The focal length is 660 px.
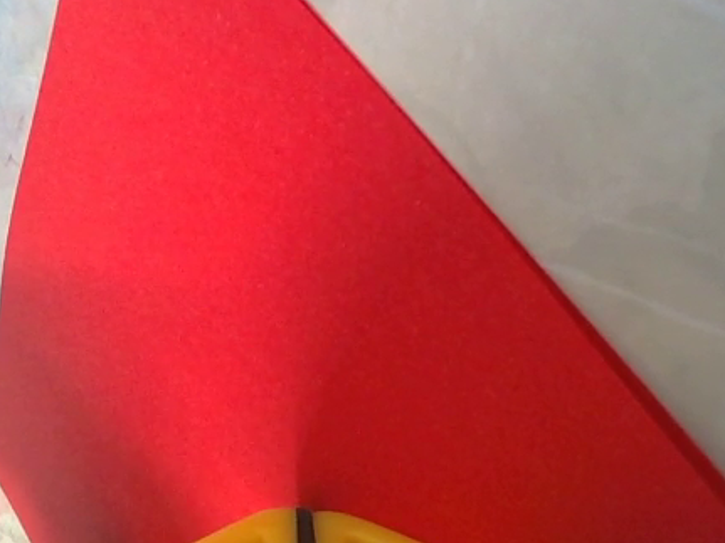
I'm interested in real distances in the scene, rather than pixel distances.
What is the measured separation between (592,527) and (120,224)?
0.071 meters

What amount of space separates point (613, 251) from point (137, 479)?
105mm

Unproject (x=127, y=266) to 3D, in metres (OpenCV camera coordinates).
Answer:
(-0.035, -0.001, 0.096)

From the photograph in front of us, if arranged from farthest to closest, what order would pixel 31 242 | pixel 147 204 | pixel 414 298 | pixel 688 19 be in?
pixel 31 242 > pixel 147 204 > pixel 414 298 > pixel 688 19

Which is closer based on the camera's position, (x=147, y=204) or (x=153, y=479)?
(x=147, y=204)

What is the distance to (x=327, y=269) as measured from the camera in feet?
0.233

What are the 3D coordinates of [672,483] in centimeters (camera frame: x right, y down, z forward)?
(2.5, 1.8, 5.6)

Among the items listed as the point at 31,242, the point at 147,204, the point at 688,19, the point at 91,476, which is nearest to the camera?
the point at 688,19

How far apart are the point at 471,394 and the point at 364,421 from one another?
0.016 meters

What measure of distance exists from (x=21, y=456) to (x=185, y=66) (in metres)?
0.142

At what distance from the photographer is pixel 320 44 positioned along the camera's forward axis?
0.061 m

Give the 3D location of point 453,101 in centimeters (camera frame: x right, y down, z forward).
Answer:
(0.7, -1.4, 5.6)

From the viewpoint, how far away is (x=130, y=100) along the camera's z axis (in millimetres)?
81

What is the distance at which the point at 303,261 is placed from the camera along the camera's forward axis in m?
0.073

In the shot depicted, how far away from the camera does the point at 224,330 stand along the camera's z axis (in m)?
0.087

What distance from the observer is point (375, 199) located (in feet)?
0.208

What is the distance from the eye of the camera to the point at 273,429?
88 millimetres

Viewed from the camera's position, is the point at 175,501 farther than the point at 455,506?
Yes

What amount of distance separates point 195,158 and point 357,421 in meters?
0.036

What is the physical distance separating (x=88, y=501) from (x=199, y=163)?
10.7cm

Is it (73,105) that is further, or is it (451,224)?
(73,105)

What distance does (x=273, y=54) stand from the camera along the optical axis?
2.54 inches

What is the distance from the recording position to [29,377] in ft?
0.464
